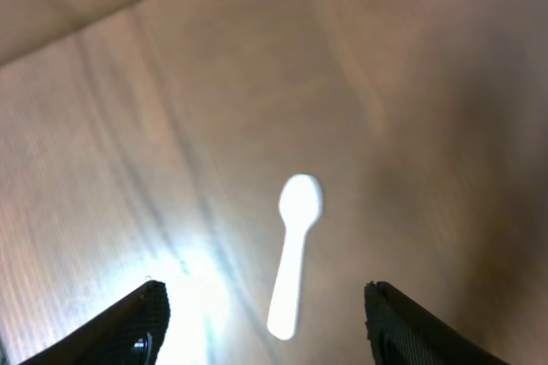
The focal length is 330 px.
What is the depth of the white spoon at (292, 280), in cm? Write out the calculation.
Physical size: about 15.8 cm
Edge pixels: (287, 338), (303, 175)
Size in the image = sqrt((303 - 287)^2 + (338 - 175)^2) = 164 px
Depth = focal length * physical size / size in the image = 330 * 15.8 / 164 = 31.8 cm
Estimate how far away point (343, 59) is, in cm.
33.1
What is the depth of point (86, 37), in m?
0.360
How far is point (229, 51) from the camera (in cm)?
34.3
